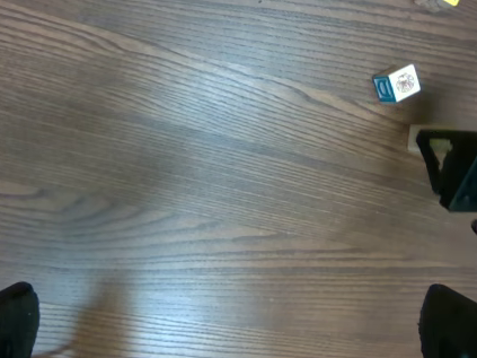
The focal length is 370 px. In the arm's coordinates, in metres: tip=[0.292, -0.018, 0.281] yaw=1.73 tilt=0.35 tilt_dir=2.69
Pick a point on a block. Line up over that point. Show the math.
Block: at (396, 83)
Going straight down, the gripper lands at: (165, 159)
Offset right in the image ≈ 0.234 m
Offset up in the image ≈ 0.080 m
Image right, in the arm's axes = (cos(yaw), sin(yaw)) = (cos(1.73), sin(1.73)) = (-0.159, 0.987)
Image up, in the arm's axes = (-sin(yaw), cos(yaw)) = (-0.987, -0.159)
Move = offset right × image right + offset up × image up = 0.234 × (-0.159, 0.987) + 0.080 × (-0.987, -0.159) = (-0.116, 0.218) m
New position = tip + move = (0.292, -0.018) + (-0.116, 0.218) = (0.176, 0.200) m
Distance to move = √((-0.116)² + 0.218²) = 0.247 m
Lined up before moving (within 0.02 m)? 0.247 ≥ 0.02, so no
